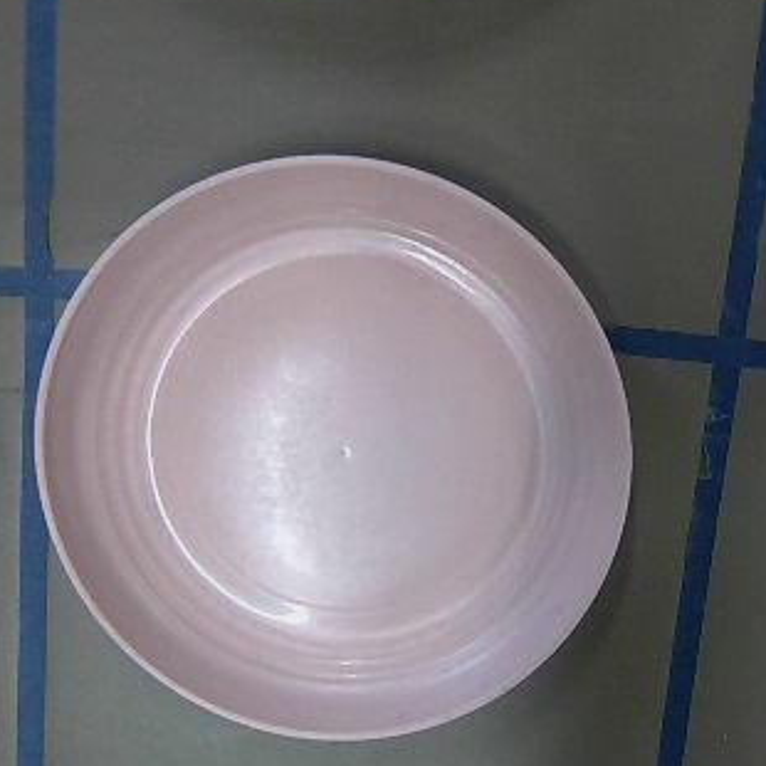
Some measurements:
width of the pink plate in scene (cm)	20.5
